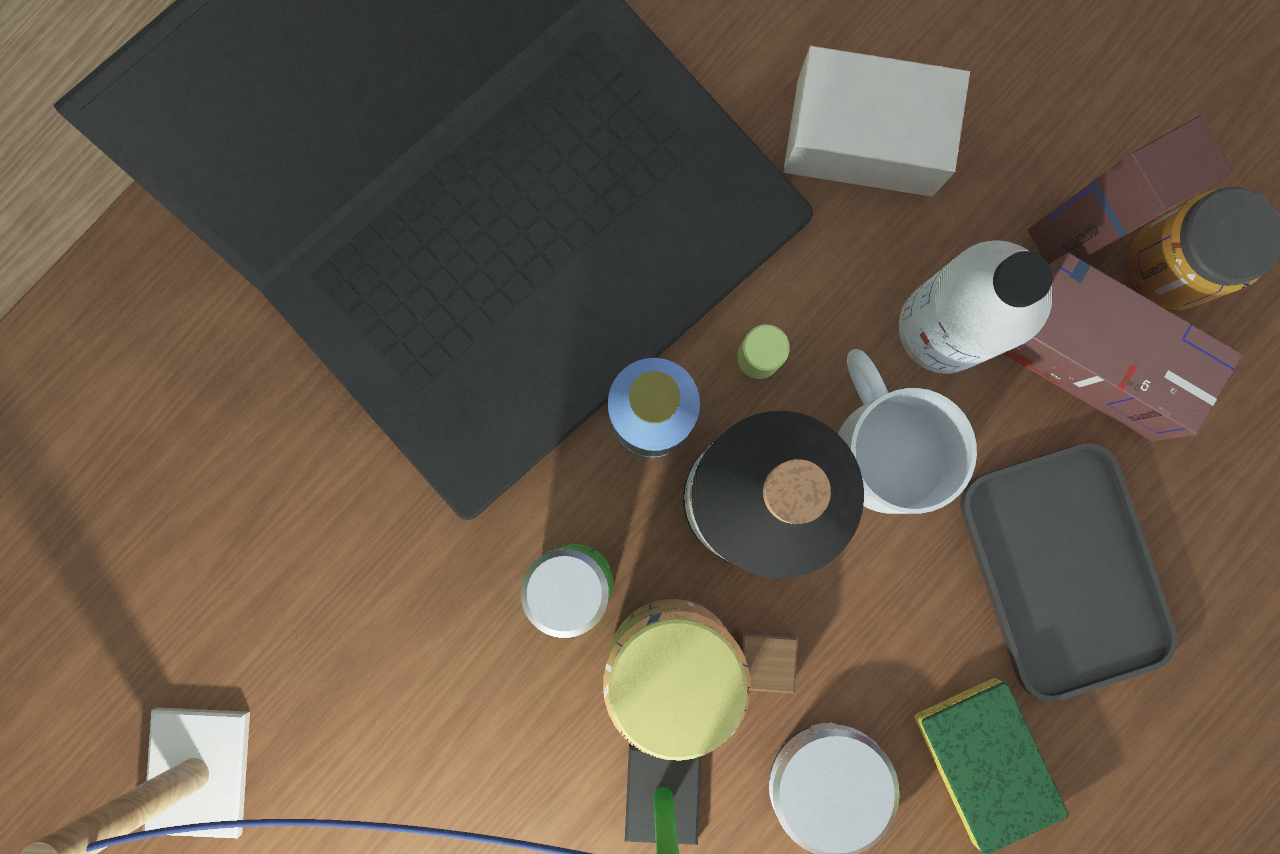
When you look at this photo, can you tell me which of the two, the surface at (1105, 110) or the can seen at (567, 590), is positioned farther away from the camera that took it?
The surface at (1105, 110)

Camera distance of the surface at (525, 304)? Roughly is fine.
About 91 cm

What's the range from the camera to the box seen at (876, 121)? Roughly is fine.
About 86 cm

